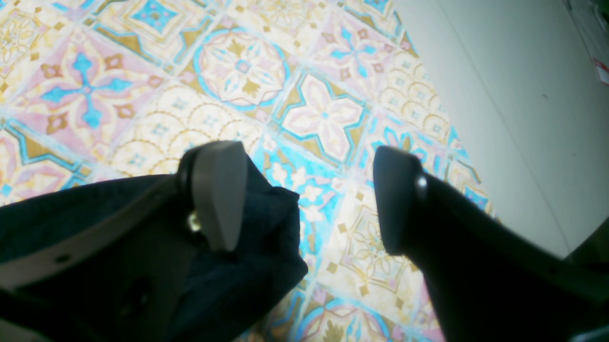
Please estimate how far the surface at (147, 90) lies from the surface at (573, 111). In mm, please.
554 mm
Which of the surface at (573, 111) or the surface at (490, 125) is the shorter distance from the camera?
the surface at (490, 125)
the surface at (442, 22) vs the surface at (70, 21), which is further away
the surface at (442, 22)
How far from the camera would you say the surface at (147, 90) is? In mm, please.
209 mm
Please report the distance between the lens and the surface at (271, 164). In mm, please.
220 mm
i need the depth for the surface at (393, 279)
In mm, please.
222 mm
